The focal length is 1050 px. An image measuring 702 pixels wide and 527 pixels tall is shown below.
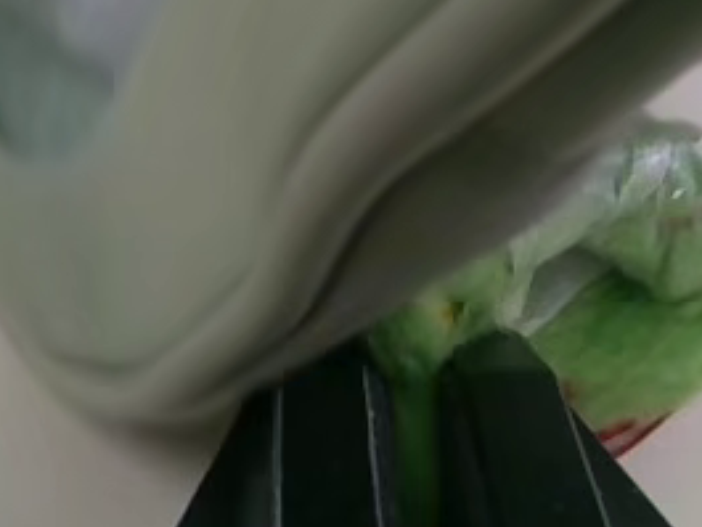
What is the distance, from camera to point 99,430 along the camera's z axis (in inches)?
3.74

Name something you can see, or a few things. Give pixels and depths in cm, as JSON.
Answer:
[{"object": "green plush keychain", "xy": [671, 289], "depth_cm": 9.6}]

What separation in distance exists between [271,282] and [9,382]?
0.124ft

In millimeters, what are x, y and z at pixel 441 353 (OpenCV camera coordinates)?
(6, 6, 75)

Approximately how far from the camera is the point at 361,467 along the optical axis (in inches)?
2.63

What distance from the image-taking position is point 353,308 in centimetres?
7.3

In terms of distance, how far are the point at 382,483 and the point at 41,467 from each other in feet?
0.13

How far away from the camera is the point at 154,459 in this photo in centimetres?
9.5

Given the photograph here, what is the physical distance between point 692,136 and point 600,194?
0.040ft

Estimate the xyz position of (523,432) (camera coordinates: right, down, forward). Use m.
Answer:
(0.011, 0.011, 0.070)

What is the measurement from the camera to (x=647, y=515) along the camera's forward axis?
68 millimetres

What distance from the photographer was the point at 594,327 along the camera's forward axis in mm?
97

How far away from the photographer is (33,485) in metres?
0.09

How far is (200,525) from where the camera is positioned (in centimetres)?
6.5
